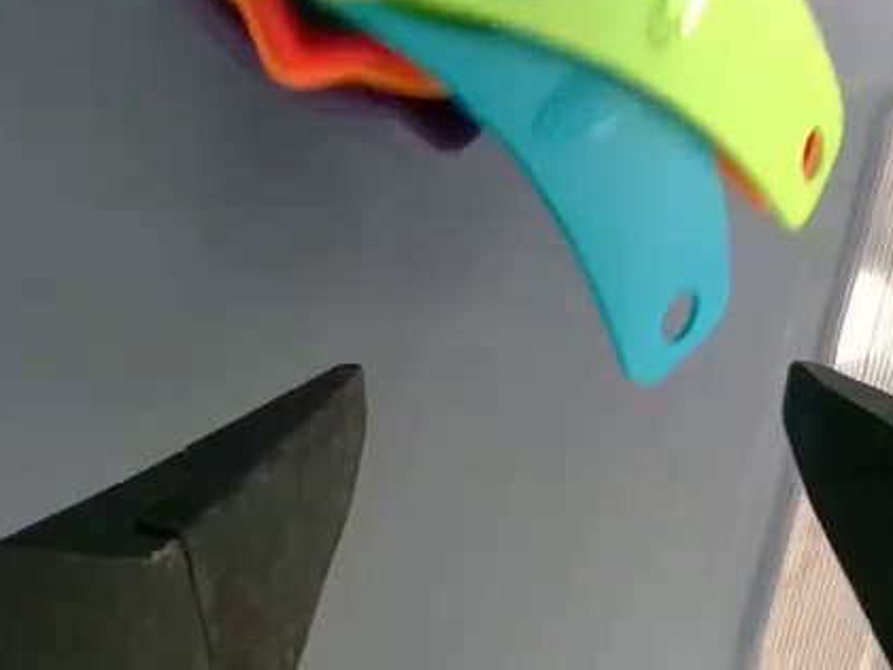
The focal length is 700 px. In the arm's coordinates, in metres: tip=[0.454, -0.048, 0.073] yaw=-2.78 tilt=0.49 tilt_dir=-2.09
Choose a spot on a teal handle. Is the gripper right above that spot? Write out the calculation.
Teal handle: pixel (628, 224)
Going straight down, the gripper lands at: (464, 352)
Offset right in the picture ≈ 0.006 m
Offset up in the picture ≈ 0.029 m
Picture right, in the arm's axes = (cos(yaw), sin(yaw)) = (cos(-2.78), sin(-2.78)) = (-0.935, -0.354)
Picture up, in the arm's axes = (-sin(yaw), cos(yaw)) = (0.354, -0.935)
Move = offset right × picture right + offset up × picture up = 0.006 × (-0.935, -0.354) + 0.029 × (0.354, -0.935) = (0.005, -0.029) m
Target = tip + move = (0.454, -0.048) + (0.005, -0.029) = (0.459, -0.077) m
Length of the move = √(0.005² + (-0.029)²) = 0.029 m
Lined up (within 0.02 m)? 0.029 ≥ 0.02, so no
